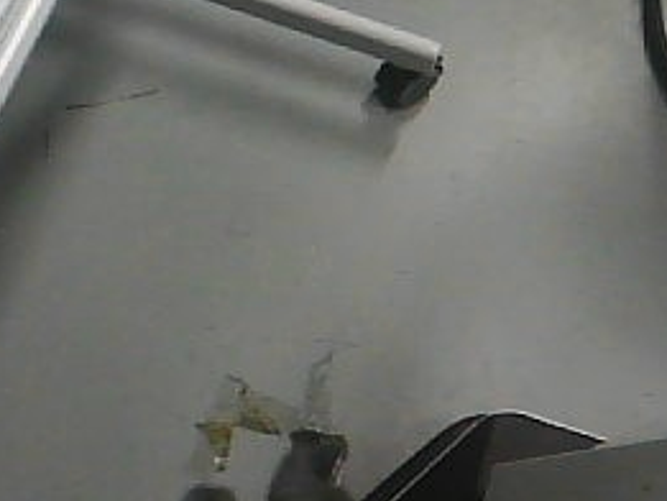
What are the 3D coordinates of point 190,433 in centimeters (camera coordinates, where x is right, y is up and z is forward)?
(-12.5, -16.0, 108.9)

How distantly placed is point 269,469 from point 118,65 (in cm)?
43.6

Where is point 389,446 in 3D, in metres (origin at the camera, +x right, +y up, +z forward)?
(0.050, -0.173, 1.104)

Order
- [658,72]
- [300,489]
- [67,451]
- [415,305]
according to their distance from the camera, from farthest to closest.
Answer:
[658,72] > [415,305] > [67,451] > [300,489]

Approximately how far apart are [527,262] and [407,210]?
0.123 metres

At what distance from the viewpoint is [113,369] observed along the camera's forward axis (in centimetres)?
110.5

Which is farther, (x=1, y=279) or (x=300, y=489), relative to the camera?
(x=1, y=279)

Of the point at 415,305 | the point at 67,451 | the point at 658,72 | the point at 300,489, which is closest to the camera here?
the point at 300,489

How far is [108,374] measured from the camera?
110.3cm

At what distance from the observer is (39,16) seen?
1.549ft

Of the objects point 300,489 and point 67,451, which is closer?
point 300,489

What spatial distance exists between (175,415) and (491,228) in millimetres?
354

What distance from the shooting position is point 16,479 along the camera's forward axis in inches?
41.53

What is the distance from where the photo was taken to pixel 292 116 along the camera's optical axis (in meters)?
1.237

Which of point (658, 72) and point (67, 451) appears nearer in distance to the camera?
point (67, 451)

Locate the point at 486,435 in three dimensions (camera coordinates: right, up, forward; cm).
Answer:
(11.9, -14.4, 97.7)

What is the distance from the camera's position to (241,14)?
50.53 inches

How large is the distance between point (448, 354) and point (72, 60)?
0.470 metres

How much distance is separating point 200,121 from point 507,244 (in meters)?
0.319

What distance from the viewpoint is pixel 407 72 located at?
1.220 metres

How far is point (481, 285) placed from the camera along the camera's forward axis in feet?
3.878

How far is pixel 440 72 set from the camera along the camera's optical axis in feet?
4.020

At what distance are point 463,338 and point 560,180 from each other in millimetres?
200
